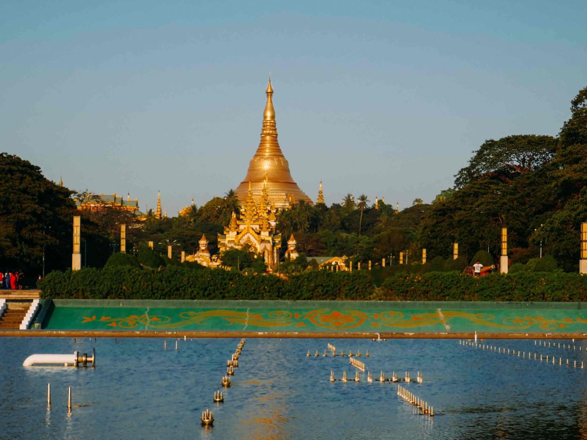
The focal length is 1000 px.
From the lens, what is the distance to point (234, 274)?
4737cm

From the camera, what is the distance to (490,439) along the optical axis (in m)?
18.3

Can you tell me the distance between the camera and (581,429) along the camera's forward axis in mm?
19590

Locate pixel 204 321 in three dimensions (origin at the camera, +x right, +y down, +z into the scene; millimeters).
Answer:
(-3862, 4417, 43513)

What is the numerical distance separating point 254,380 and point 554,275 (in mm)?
24160

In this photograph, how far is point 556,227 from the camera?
67.8m

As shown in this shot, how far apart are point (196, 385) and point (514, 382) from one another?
335 inches

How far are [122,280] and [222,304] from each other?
4.98 metres

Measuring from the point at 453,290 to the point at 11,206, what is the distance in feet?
139

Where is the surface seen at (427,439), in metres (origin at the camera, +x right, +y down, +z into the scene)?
(2.46, 4.03, 18.39)

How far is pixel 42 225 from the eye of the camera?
3123 inches

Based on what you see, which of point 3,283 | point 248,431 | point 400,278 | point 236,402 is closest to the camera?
point 248,431

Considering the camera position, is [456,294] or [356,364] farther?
[456,294]

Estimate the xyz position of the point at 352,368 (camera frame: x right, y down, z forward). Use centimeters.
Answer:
(178, 446, 3006)

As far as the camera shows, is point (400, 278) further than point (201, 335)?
Yes

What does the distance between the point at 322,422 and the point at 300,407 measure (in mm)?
1998

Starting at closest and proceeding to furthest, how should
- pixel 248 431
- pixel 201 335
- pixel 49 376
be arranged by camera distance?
pixel 248 431, pixel 49 376, pixel 201 335

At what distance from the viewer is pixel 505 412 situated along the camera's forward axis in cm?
2159

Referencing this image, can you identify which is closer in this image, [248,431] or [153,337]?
[248,431]

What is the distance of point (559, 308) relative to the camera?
45144 millimetres

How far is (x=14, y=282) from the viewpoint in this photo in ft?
194

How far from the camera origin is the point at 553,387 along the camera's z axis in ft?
85.4

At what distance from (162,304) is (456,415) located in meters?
26.0
